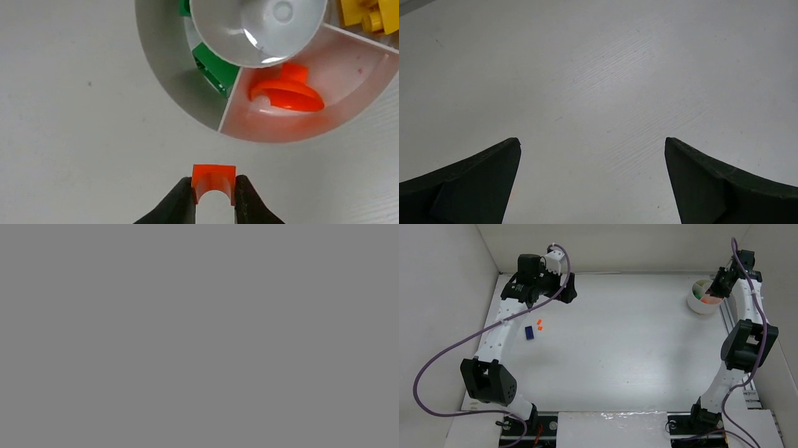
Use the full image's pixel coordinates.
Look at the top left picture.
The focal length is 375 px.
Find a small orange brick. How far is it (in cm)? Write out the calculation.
Pixel: (213, 178)
Edges: (191, 183), (235, 185)
Size in the image = sqrt((235 - 191)^2 + (185 - 183)^2) = 44 px
Real size: about 1.7 cm
Depth = focal length * real size / size in the image = 375 * 1.7 / 44 = 14.5 cm
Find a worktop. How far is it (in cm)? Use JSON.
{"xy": [38, 96], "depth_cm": 35.1}
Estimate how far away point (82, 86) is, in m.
0.336
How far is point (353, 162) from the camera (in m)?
0.288
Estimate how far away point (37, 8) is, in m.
0.331
